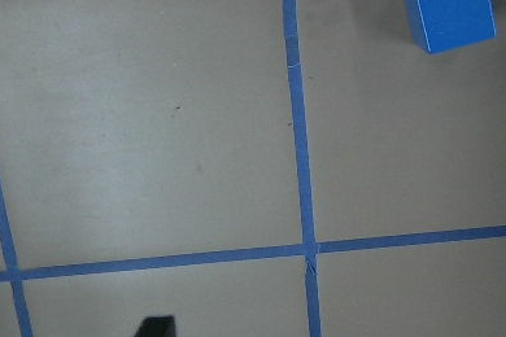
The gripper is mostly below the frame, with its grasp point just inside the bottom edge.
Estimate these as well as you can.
**Along the gripper's pointing direction, how far is the fingertip plane from the blue block? (Unit: metres)**
0.260

**In gripper terms, how much left/right and up/down until the tool tip points at the blue block? (Unit: metres) Use signs: + is right and up.**
(0.080, 0.099)

